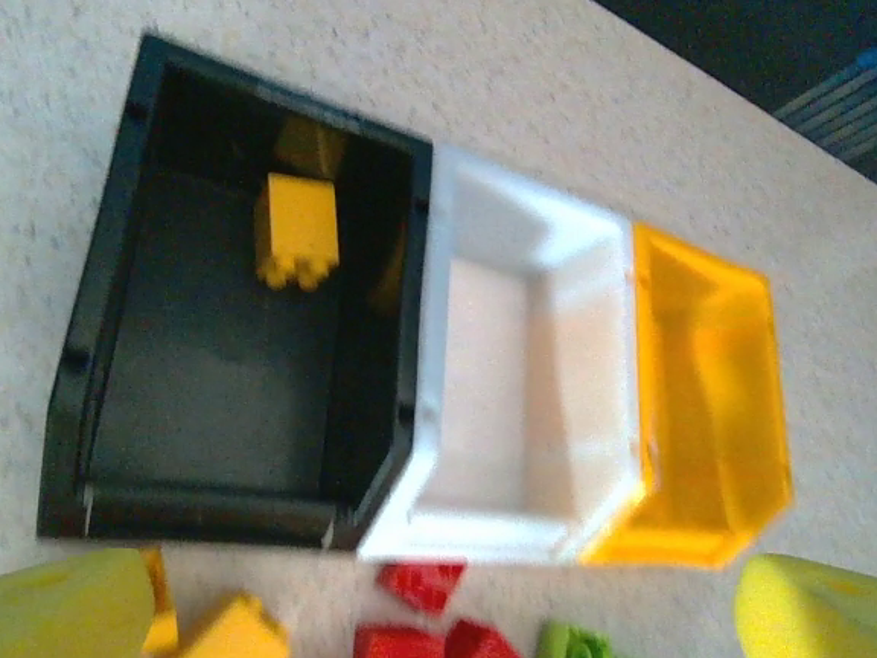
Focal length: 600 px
- Nudging the black open-topped rectangular plastic bin located at <227, 407> so it sits further from the image's vertical centre line means moving it which way, left or right?
- left
- If the image were rotated by four quarter turns, would the black open-topped rectangular plastic bin located at <227, 407> sit on the left or right?
- left
- To tow the yellow bin located at <711, 402> further from the centre of the photo, which side of it should the rope be tied to, right or left?
- right
